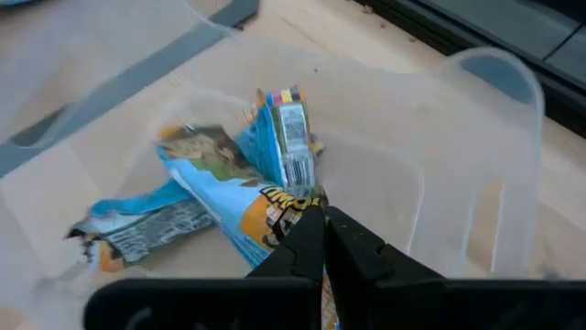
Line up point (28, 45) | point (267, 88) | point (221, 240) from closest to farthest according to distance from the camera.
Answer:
point (221, 240), point (267, 88), point (28, 45)

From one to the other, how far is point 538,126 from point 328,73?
0.147 m

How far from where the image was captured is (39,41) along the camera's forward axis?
0.813 feet

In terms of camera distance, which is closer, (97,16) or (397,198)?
(397,198)

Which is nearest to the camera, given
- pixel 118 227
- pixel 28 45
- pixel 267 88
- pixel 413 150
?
pixel 118 227

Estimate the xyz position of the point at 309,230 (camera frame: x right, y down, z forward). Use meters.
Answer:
(0.004, 0.017, 0.082)

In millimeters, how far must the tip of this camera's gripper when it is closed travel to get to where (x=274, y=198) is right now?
27

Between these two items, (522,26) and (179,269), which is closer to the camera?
(179,269)

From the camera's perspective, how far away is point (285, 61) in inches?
9.14

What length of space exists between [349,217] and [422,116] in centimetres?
14.1

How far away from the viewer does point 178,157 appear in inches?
5.87

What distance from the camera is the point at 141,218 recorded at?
14.7 centimetres

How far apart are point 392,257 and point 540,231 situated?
0.151 metres

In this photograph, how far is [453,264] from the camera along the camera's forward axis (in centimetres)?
15.9

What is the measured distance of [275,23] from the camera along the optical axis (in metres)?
0.253

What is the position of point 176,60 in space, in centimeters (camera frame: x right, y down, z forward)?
(-9.4, -8.6, 23.6)

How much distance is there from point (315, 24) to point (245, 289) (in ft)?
0.843

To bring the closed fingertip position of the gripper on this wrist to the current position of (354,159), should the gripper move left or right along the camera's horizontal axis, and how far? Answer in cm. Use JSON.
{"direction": "right", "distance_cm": 2.8}

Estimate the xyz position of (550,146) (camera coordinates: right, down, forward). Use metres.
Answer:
(0.165, -0.014, 0.190)

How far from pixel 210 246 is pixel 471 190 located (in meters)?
0.157

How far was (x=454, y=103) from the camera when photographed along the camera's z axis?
20.9 centimetres

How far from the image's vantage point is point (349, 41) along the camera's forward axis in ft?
0.790

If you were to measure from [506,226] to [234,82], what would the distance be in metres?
0.200

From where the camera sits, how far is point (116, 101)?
0.217 meters

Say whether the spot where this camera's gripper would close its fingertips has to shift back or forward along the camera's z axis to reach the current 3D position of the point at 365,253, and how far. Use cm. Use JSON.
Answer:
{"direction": "back", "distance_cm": 4.0}

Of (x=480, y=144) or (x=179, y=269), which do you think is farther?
(x=480, y=144)

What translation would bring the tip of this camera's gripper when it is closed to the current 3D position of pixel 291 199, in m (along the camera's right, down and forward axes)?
(-0.012, -0.005, 0.018)
